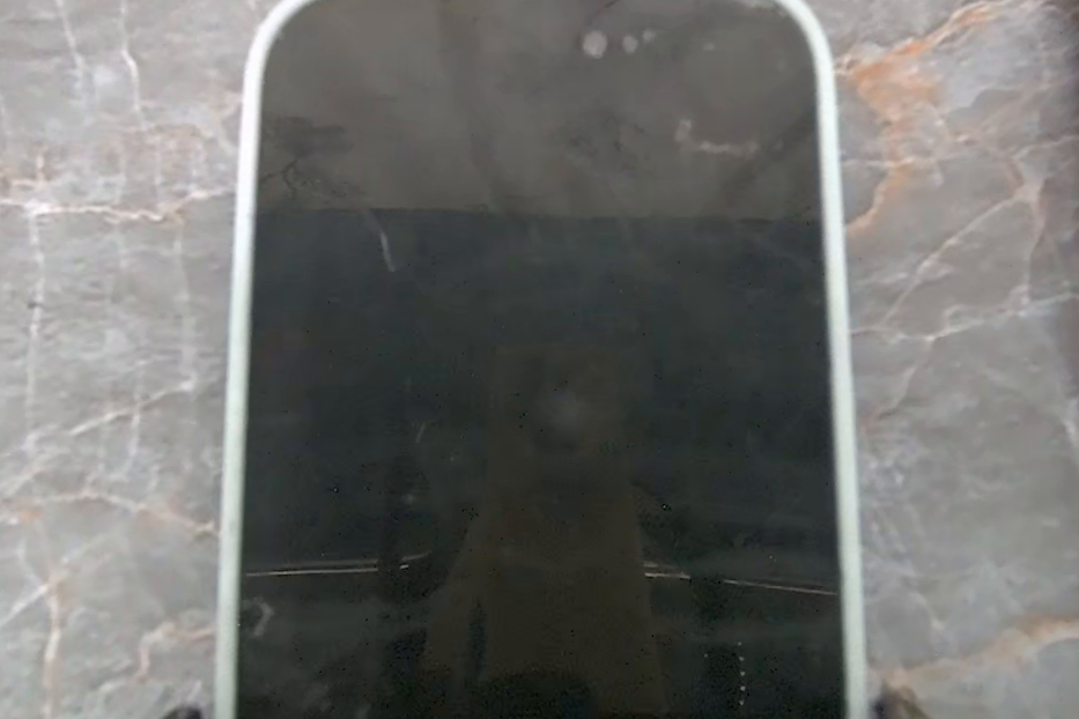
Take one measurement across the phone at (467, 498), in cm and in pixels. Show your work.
Physical size: about 7.4 cm
Edges: (223, 498), (855, 498)
Size in the image = 855 - 223 = 632 px
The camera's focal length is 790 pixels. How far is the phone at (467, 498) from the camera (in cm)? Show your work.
Depth = focal length * physical size / size in the image = 790 * 7.4 / 632 = 9.2 cm
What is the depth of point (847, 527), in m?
0.092
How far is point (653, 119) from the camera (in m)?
0.098
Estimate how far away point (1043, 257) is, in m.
0.106
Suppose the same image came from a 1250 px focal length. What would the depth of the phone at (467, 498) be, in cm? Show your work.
Depth = focal length * physical size / size in the image = 1250 * 7.4 / 632 = 14.6 cm
